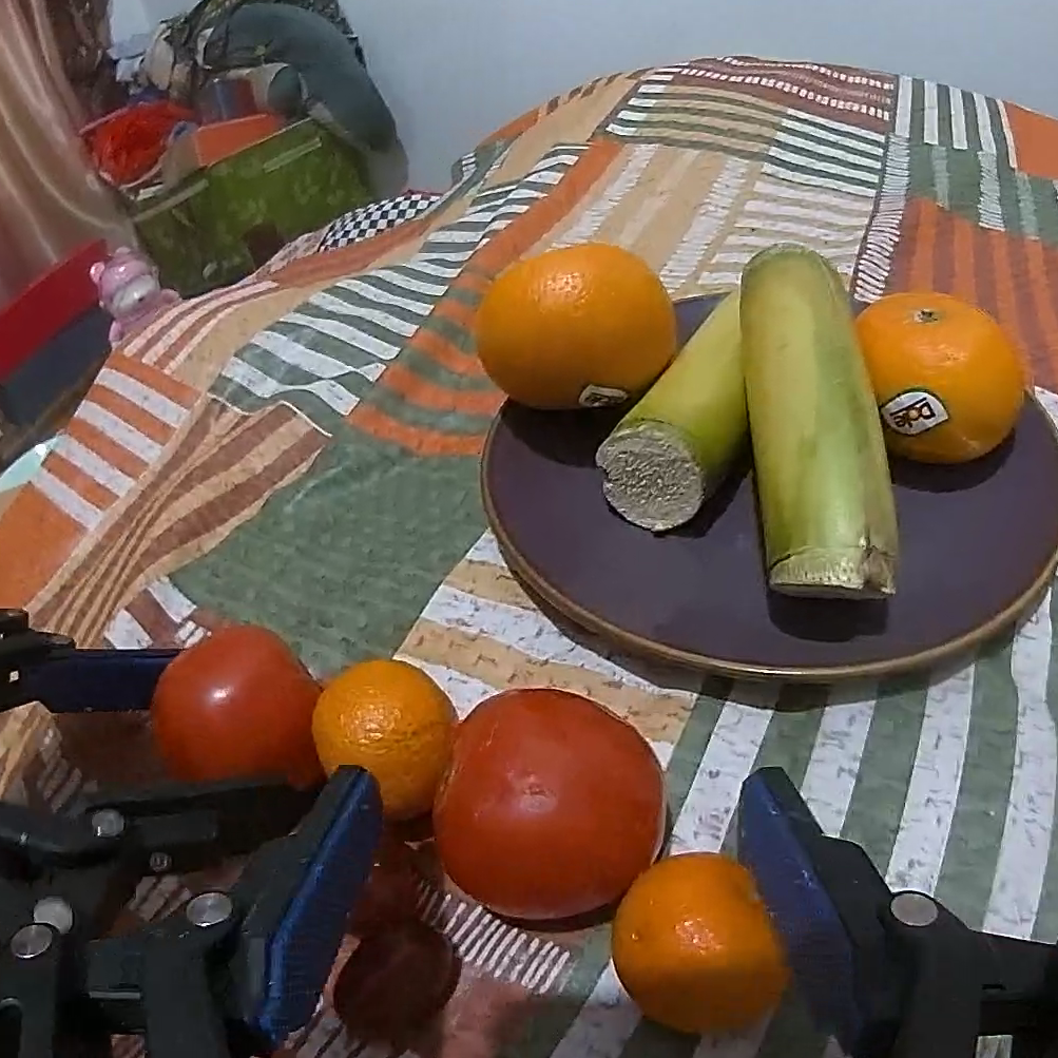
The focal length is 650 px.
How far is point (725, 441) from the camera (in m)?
0.178
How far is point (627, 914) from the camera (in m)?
0.105
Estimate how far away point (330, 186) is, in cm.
122.2
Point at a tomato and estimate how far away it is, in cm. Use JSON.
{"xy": [549, 808], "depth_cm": 10.7}
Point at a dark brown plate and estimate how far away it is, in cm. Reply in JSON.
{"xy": [982, 533], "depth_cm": 15.6}
